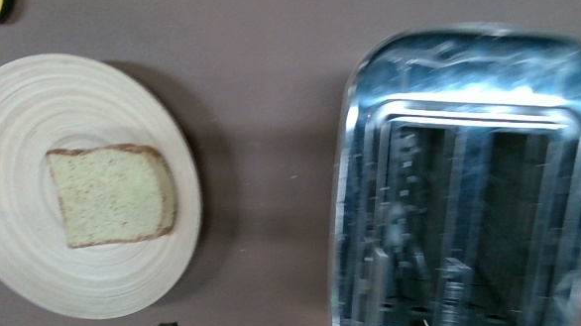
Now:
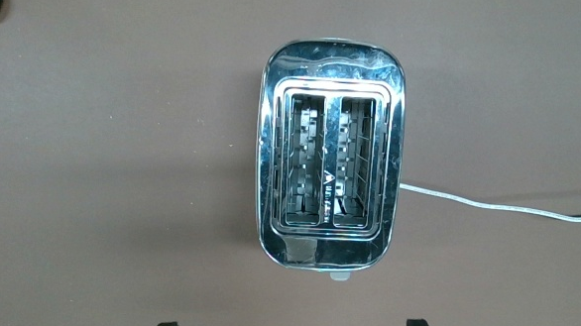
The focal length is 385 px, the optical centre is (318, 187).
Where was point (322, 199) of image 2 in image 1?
[442, 301]
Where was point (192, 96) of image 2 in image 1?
[245, 111]
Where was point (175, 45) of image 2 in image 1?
[224, 41]
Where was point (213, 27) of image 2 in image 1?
[274, 14]
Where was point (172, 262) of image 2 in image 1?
[217, 321]
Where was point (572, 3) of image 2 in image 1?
out of view
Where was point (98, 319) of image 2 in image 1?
out of view
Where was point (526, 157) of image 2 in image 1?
out of view
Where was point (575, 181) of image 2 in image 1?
out of view
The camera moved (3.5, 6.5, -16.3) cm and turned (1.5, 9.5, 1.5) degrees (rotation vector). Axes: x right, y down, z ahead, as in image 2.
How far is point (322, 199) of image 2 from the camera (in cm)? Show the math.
Match in image 1: (442, 301)
Lens distortion: small
Corrected for the turn = (442, 301) rotated by (-1.5, -9.5, -1.5) degrees = (378, 305)
Disparity in y = 305 - 199 = 106 px
Pixels from centre = 305 - 187 = 118 px
Depth = (focal length × move down - pixels from centre × move ahead) / disparity = (385 × 6.5 - 118 × (-16.3)) / 106 = (2502.5 - (-1923.4)) / 106 = 4425.9 / 106 = 41.8 cm
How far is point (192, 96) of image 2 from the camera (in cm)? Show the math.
Match in image 1: (245, 111)
Lens distortion: small
Corrected for the turn = (245, 111) rotated by (-1.5, -9.5, -1.5) degrees = (175, 121)
Disparity in y = 121 - 96 = 25 px
Pixels from centre = 121 - 187 = -66 px
Depth = (focal length × move down - pixels from centre × move ahead) / disparity = (385 × 6.5 - (-66) × (-16.3)) / 25 = (2502.5 - 1075.8) / 25 = 1426.7 / 25 = 57.1 cm
